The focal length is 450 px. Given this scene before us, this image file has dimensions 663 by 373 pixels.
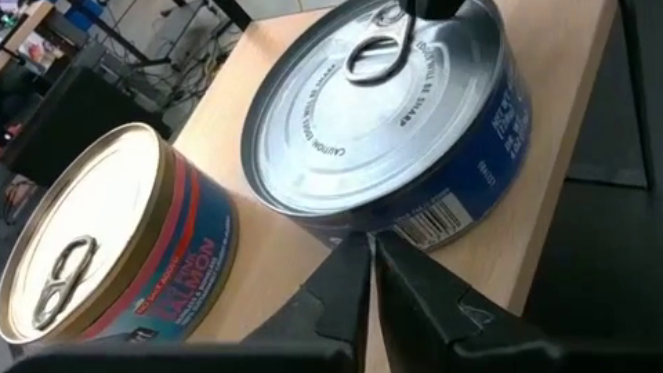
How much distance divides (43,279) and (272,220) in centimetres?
8.5

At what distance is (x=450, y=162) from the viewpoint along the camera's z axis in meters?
0.104

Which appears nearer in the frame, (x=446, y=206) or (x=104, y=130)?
(x=446, y=206)

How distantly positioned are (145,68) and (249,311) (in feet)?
10.417

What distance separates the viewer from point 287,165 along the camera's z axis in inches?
5.13

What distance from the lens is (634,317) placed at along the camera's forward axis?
216 millimetres

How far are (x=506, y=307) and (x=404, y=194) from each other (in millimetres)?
37

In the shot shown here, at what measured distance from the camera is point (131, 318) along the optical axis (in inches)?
5.69

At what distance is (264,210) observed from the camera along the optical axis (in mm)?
175

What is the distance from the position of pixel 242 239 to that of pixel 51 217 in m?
0.081

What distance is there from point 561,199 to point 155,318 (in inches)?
8.98

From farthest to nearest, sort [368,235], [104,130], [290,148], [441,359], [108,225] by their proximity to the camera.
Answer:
[104,130] > [108,225] > [290,148] > [368,235] > [441,359]

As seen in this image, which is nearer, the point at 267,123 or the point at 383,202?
the point at 383,202

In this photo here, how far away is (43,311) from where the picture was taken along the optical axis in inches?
5.88

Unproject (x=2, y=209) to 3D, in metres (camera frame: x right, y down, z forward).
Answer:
(-1.800, 0.124, 2.427)

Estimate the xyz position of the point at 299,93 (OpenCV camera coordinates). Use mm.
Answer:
(-11, -30, 145)

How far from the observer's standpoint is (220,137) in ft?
0.726

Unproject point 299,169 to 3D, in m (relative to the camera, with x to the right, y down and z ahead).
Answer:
(-0.009, -0.005, 0.127)

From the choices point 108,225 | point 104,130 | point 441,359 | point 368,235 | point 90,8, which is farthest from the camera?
point 90,8

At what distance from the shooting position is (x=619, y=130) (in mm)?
262

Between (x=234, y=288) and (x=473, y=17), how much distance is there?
0.119m

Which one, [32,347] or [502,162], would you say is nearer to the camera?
[502,162]

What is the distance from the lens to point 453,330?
61 millimetres
